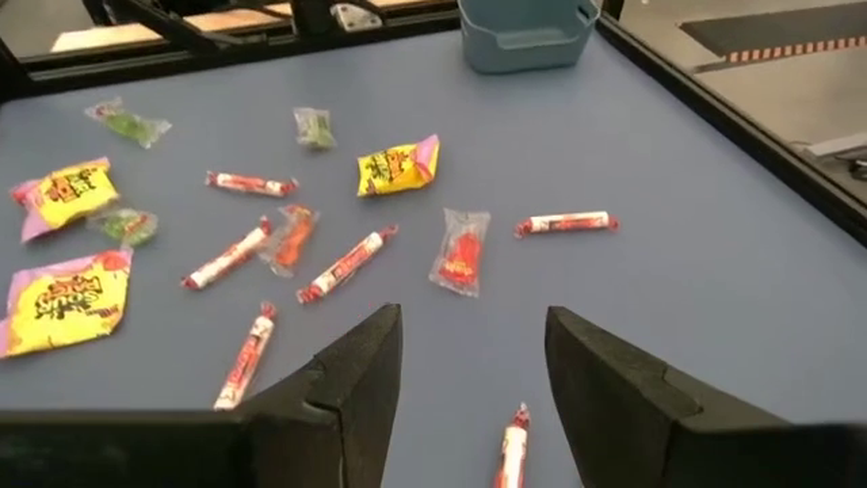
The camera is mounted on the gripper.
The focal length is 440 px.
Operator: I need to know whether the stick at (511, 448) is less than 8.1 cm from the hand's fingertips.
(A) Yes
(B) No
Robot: B
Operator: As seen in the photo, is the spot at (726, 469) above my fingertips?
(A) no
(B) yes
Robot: A
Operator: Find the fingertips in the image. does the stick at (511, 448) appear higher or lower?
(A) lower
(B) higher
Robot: A
